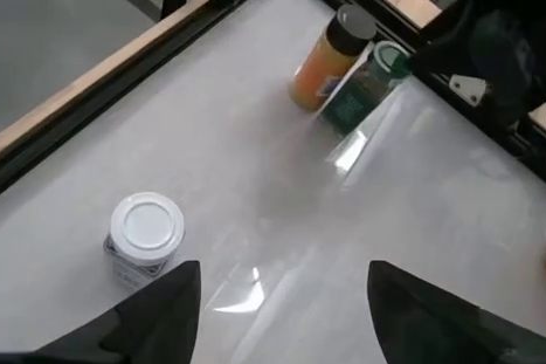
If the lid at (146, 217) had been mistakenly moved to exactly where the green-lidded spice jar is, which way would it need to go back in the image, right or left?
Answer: left
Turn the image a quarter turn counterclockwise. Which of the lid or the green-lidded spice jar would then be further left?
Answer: the green-lidded spice jar
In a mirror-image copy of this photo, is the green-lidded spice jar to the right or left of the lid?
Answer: left
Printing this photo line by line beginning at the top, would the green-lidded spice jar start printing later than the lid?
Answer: no
